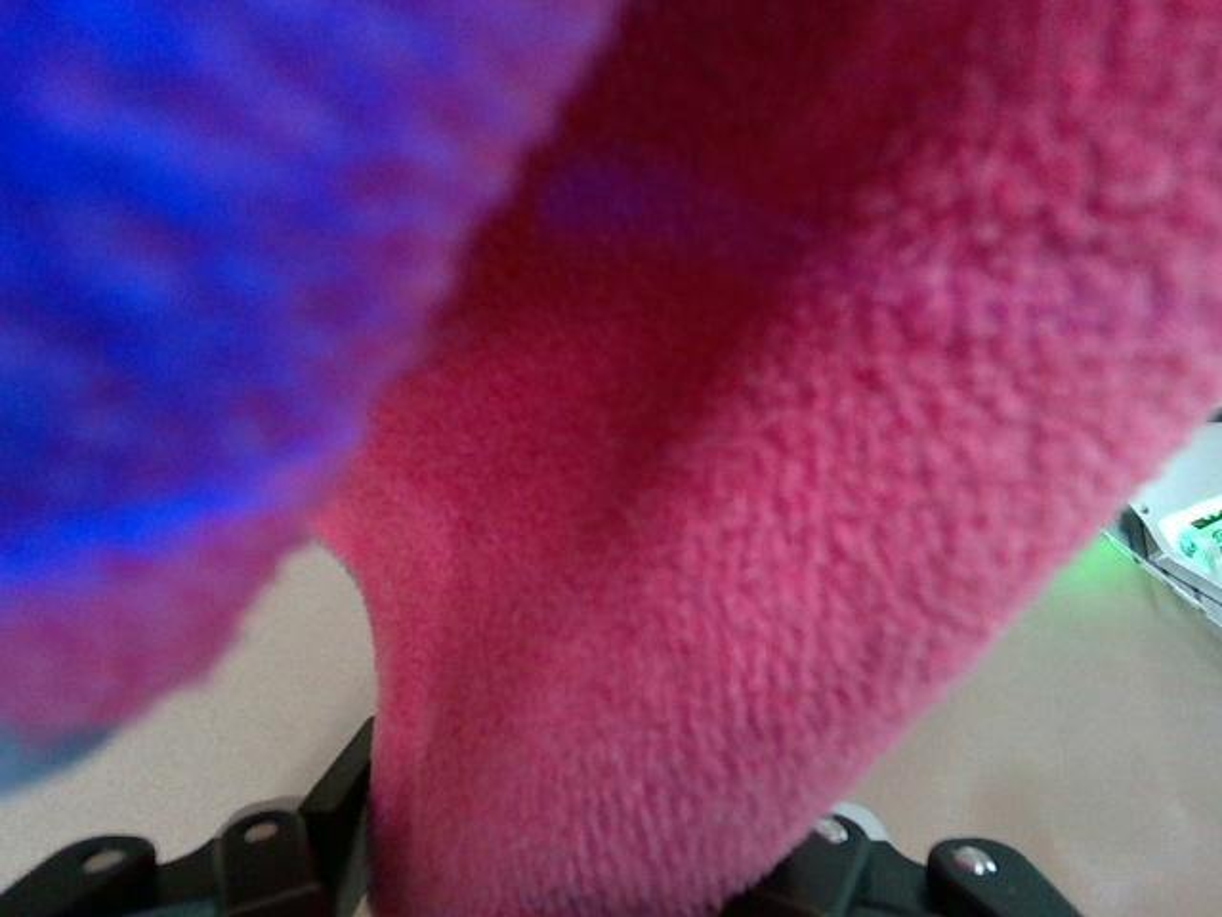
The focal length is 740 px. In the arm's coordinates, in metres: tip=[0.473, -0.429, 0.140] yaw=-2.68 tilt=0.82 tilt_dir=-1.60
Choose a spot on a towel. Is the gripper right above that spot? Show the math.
Towel: at (701, 354)
Spot straight below the gripper: (570, 746)
Offset right in the picture ≈ -0.028 m (measured in the arm's xy plane; from this camera angle, the point appears right of the landing spot)
Offset up in the picture ≈ 0.017 m
Picture right, in the arm's axes = (cos(yaw), sin(yaw)) = (cos(-2.68), sin(-2.68)) = (-0.895, -0.445)
Picture up, in the arm's axes = (-sin(yaw), cos(yaw)) = (0.445, -0.895)
Move = offset right × picture right + offset up × picture up = -0.028 × (-0.895, -0.445) + 0.017 × (0.445, -0.895) = (0.033, -0.003) m
New position = tip + move = (0.473, -0.429) + (0.033, -0.003) = (0.506, -0.432) m
Distance to move = √(0.033² + (-0.003)²) = 0.033 m
Lined up (within 0.02 m)? 0.033 ≥ 0.02, so no
